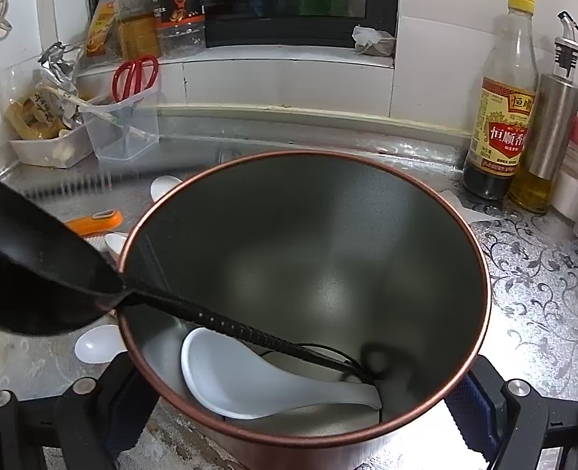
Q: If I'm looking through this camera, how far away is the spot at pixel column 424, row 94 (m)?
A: Roughly 0.360 m.
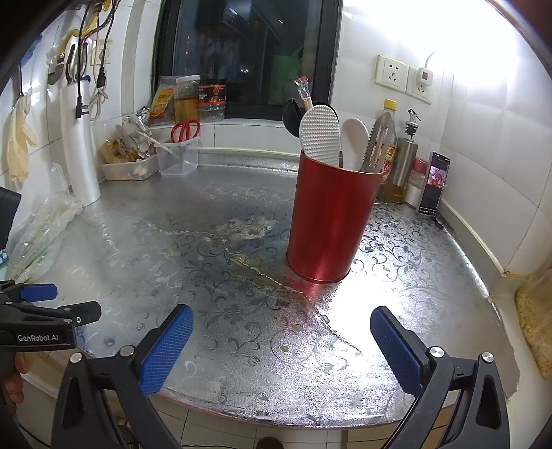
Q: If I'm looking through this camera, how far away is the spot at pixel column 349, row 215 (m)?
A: Roughly 0.203 m.
